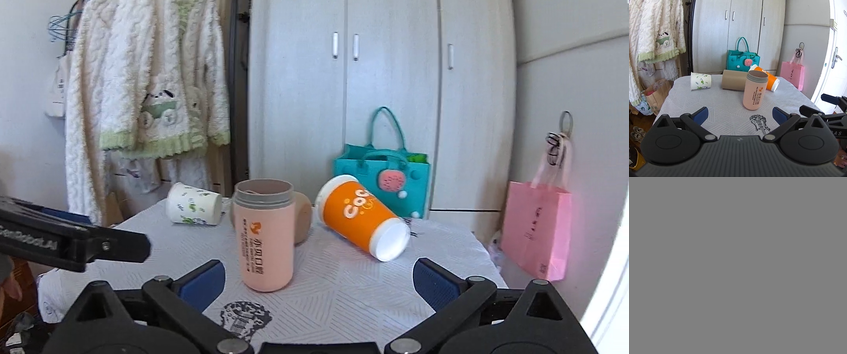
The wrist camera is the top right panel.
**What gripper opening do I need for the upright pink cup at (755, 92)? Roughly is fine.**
Close to 6cm.

